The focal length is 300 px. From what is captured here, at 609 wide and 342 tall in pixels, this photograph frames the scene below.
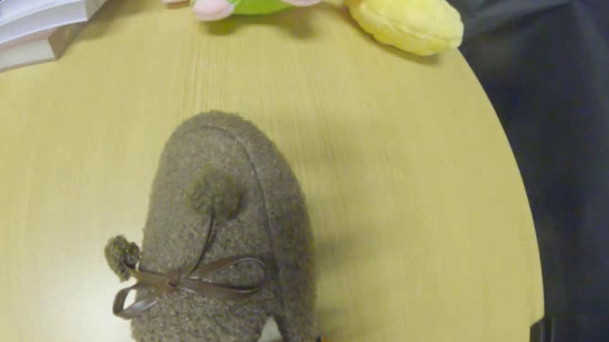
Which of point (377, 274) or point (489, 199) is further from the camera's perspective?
point (489, 199)

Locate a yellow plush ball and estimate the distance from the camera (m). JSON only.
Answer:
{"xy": [405, 14], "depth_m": 0.307}

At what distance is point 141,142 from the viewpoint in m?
0.214

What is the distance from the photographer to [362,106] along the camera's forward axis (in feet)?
1.014

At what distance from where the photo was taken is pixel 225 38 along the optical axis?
298 mm

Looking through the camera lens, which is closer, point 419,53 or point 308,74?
point 308,74

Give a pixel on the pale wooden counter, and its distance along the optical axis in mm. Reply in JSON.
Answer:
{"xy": [416, 191], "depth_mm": 276}

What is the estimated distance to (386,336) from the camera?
19.6cm

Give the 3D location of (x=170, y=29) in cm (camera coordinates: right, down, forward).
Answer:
(-14.8, -19.4, 28.4)

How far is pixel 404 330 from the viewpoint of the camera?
204 mm

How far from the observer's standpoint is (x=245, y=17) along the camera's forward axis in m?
0.325

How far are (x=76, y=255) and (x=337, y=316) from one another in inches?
7.74

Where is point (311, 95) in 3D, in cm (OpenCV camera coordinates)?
(0.6, -8.7, 29.2)

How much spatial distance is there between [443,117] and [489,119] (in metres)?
0.121

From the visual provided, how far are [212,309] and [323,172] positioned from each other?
0.169 metres

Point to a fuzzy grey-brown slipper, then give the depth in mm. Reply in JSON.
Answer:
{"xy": [227, 246], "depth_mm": 120}

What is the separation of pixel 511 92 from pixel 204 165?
921 mm

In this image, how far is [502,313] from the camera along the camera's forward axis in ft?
0.812

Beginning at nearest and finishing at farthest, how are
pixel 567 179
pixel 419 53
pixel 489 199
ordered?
pixel 489 199 < pixel 419 53 < pixel 567 179

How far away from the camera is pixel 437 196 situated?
28.4 cm
